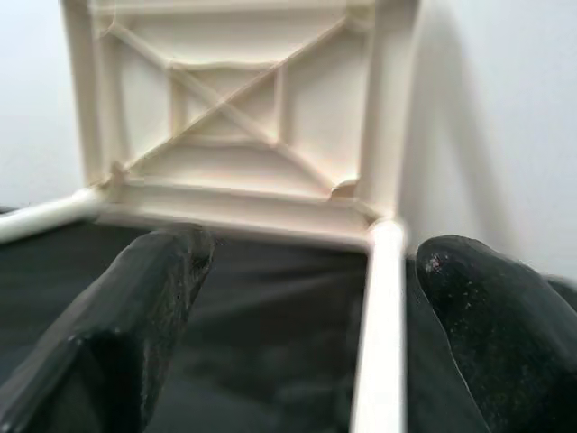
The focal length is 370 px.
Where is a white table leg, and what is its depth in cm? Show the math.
Pixel: (379, 335)
Endpoints: (361, 326), (405, 326)
Apparent span = 405 − 361 = 44 px
Real span ≈ 2.9 cm
Distance = focal length × real span ÷ apparent span = 370 × 2.9 ÷ 44 = 24.4 cm
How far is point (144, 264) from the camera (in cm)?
6.8
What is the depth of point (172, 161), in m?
0.512
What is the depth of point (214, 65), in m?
0.473
